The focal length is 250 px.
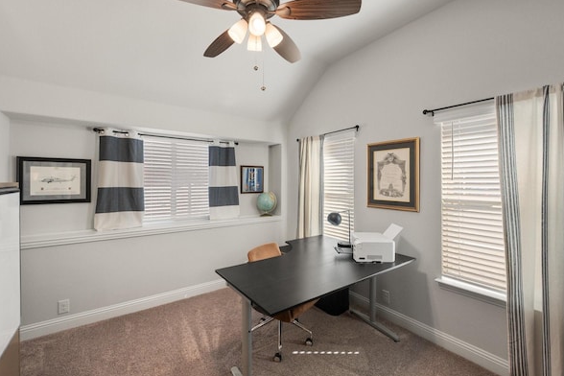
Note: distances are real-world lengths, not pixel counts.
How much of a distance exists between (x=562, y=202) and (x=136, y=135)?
146 inches

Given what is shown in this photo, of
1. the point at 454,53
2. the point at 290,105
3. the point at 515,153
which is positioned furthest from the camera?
the point at 290,105

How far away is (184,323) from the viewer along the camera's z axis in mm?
2498

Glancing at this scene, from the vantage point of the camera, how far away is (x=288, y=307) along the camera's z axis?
138 cm

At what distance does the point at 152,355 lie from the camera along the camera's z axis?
6.67 feet

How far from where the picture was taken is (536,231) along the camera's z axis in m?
1.64

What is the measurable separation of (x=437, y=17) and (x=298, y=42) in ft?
4.13

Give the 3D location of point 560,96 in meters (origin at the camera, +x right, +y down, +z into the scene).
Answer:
(1.69, -0.55, 1.51)

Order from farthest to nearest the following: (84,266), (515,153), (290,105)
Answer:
(290,105) > (84,266) > (515,153)

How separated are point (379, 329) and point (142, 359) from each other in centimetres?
210

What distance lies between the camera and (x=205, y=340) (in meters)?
2.23

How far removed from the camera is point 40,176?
7.76 feet

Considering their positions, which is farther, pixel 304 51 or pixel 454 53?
pixel 304 51

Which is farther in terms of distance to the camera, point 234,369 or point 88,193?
point 88,193

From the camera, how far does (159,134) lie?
309 cm

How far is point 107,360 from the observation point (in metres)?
1.97

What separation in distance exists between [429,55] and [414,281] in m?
2.07

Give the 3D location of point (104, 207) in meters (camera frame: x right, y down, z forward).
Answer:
(-1.91, 0.21, 2.62)

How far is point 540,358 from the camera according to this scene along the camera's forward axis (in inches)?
64.0

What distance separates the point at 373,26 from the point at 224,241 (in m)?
3.03

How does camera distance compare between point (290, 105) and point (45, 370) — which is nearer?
point (45, 370)

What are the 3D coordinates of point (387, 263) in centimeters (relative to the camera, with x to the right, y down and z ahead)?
(91, 65, 213)

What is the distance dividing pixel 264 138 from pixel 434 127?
2.19 m
